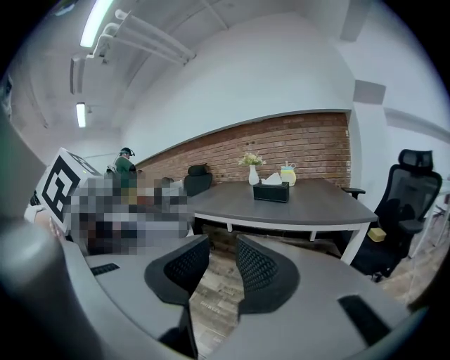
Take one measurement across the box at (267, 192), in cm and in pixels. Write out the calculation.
True span ≈ 21.5 cm
Edge pixels: (253, 192), (289, 192)
Span in the image = 289 − 253 = 36 px
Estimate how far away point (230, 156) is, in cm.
129.6
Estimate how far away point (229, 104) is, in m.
1.020
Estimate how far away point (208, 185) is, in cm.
125.4
